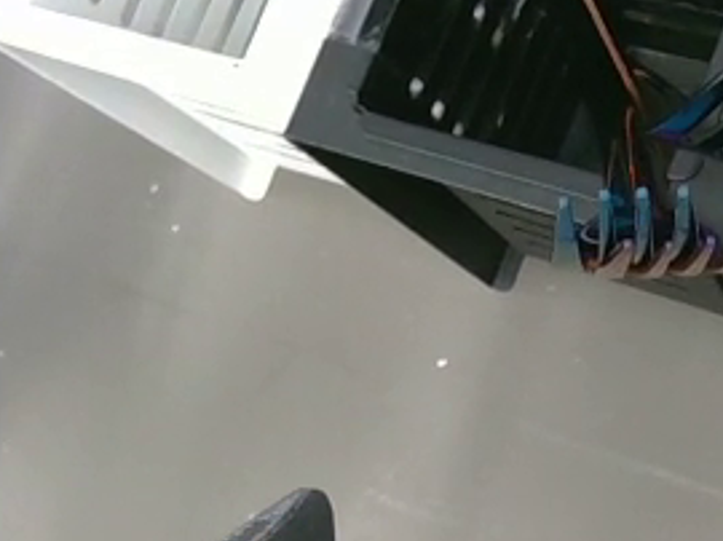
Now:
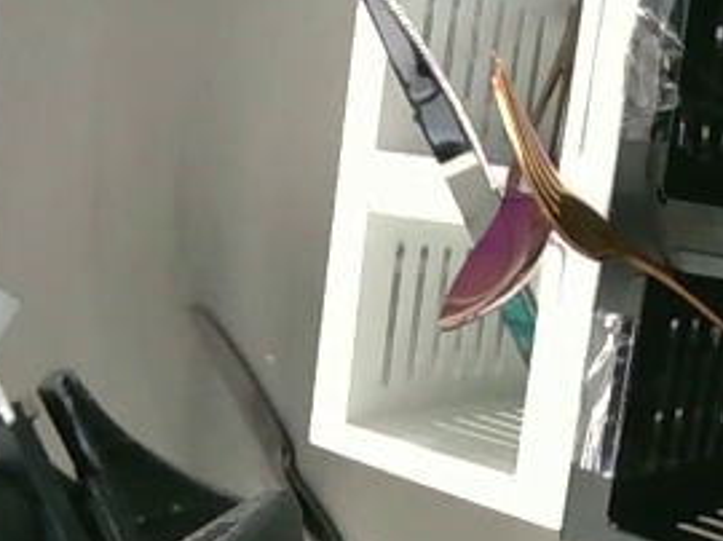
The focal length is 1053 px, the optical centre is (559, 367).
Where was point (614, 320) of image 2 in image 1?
out of view
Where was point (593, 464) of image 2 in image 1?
[353, 34]
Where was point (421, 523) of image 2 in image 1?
[76, 325]
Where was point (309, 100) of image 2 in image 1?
out of view
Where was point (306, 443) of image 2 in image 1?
out of view
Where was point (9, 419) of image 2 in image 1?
out of view
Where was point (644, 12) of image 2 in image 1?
out of view
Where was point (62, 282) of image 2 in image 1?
out of view
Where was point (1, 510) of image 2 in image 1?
out of view
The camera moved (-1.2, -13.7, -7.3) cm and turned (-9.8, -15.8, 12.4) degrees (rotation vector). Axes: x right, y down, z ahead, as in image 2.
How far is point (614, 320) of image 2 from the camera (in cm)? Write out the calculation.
Same point in image 1: out of view, so can't triangulate
Estimated depth ≈ 29.5 cm
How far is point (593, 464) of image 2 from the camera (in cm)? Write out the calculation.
Same point in image 1: (353, 34)
Lens distortion: small
Corrected for the turn = (353, 34) rotated by (9.8, 15.8, -12.4) degrees = (551, -141)
Parallax in y = -141 − 464 = -605 px
Pixels from centre = -141 − 367 = -508 px
Depth = (focal length × move down − pixels from centre × move ahead) ÷ parallax = (1053 × (-13.7) − (-508) × (-7.3)) ÷ (-605) = (-14426.1 − 3708.4) ÷ (-605) = -18134.5 ÷ (-605) = 30.0 cm
